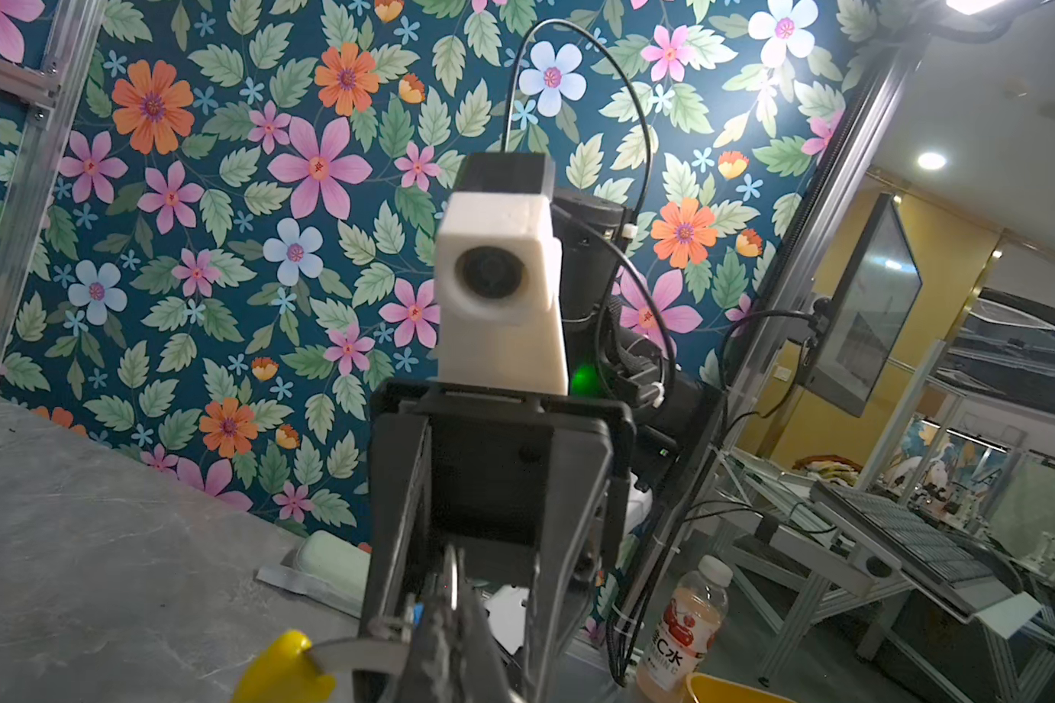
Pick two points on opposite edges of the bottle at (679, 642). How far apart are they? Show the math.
Real span ≈ 20.0 cm
Endpoints: (652, 700), (720, 560)
Apparent span = √((720 − 652)² + (700 − 560)²) = 156 px
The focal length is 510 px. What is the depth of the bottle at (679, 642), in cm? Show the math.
Depth = focal length × real span / apparent span = 510 × 20.0 / 156 = 65.4 cm
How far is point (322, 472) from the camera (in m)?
0.778
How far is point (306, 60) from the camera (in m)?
0.695
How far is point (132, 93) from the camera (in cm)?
71.6
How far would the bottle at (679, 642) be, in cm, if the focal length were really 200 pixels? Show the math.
Depth = focal length × real span / apparent span = 200 × 20.0 / 156 = 25.6 cm
